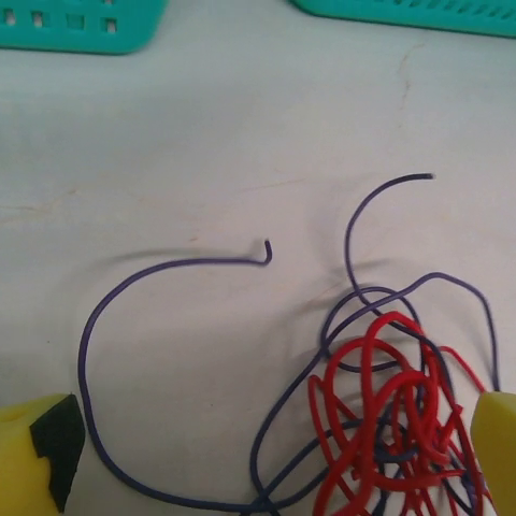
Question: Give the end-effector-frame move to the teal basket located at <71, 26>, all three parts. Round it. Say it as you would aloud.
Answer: left seven centimetres; up eight centimetres; forward ten centimetres

